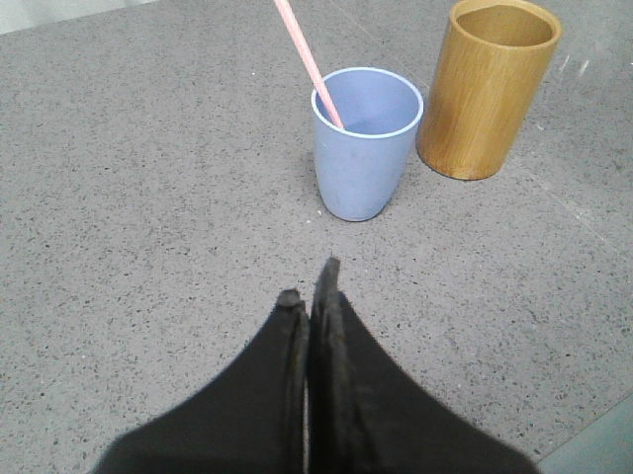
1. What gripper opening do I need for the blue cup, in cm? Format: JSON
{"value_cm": 6.9}
